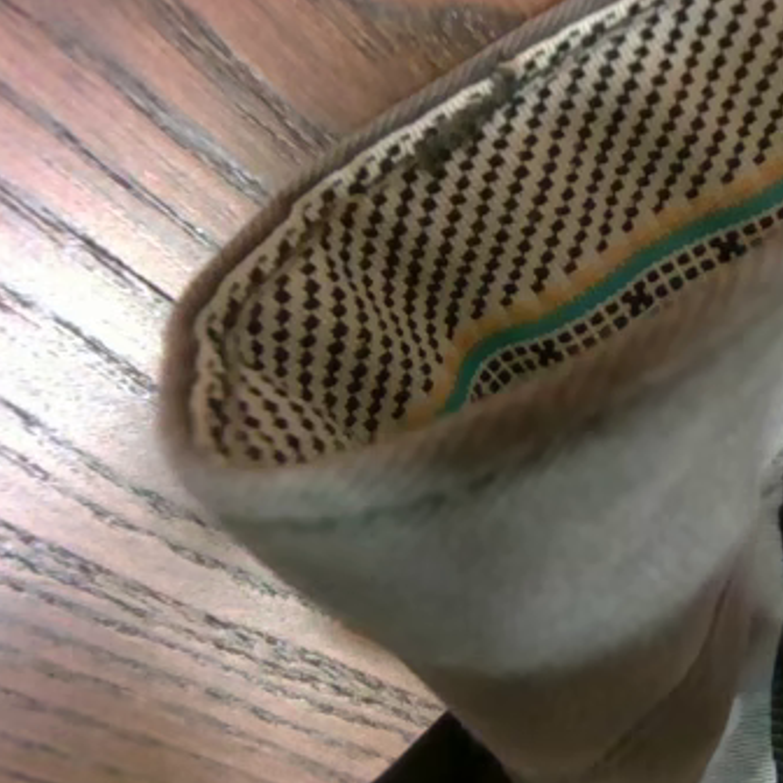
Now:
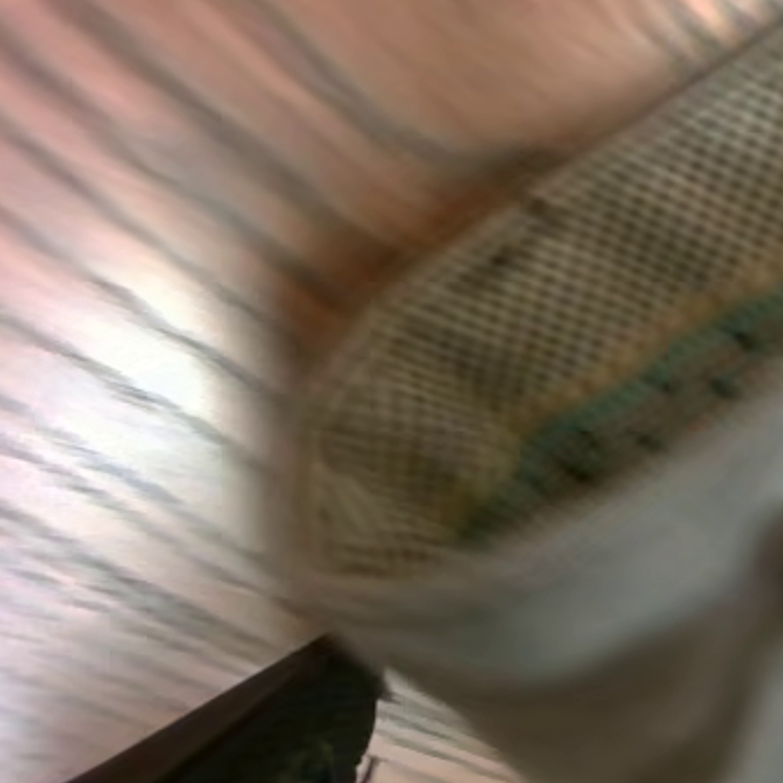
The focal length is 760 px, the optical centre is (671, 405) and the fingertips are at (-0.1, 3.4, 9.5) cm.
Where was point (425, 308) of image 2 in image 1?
[348, 186]
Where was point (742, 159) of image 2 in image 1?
[728, 29]
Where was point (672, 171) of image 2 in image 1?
[647, 37]
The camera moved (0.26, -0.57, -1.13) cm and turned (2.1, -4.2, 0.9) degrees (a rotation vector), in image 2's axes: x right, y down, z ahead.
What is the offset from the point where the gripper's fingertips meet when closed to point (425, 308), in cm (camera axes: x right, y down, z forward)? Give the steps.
Match in image 1: (348, 186)
Lens distortion: small
With the camera's turn undone = (348, 186) rotated by (-2.1, 4.2, -0.9) degrees = (412, 226)
Shift in y = 226 - 308 = -82 px
Pixels from centre = 226 - 405 = -179 px
Depth = (focal length × move down - pixels from centre × move ahead) / shift = (760 × (-0.57) - (-179) × (-1.13)) / (-82) = (-433.2 - 202.27) / (-82) = -635.47 / (-82) = 7.7 cm
Right of the camera = (x - centre x) × depth / focal length = (425 - 671) × 7.7 / 760 = -2.5 cm
Down from the camera = (y - centre y) × depth / focal length = (308 - 405) × 7.7 / 760 = -1.0 cm
Offset = (right, down, depth) - fingertips = (-2.5, -1.0, 7.7) - (-0.1, 3.4, 9.5) = (-2.4, -4.4, -1.8) cm
Would the fingertips close on that exact spot? no
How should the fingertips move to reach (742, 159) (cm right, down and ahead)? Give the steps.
Match in image 1: (728, 29)
Lens distortion: small
With the camera's turn undone = (728, 29) rotated by (-2.1, 4.2, -0.9) degrees = (777, 59)
Shift in y = 59 - 159 = -100 px
Pixels from centre = 59 - 405 = -346 px
Depth = (focal length × move down - pixels from centre × move ahead) / shift = (760 × (-0.57) - (-346) × (-1.13)) / (-100) = (-433.2 - 390.98) / (-100) = -824.18 / (-100) = 8.2 cm
Right of the camera = (x - centre x) × depth / focal length = (742 - 671) × 8.2 / 760 = 0.8 cm
Down from the camera = (y - centre y) × depth / focal length = (159 - 405) × 8.2 / 760 = -2.7 cm
Offset = (right, down, depth) - fingertips = (0.8, -2.7, 8.2) - (-0.1, 3.4, 9.5) = (0.9, -6.1, -1.3) cm
Would the fingertips close on that exact spot? no
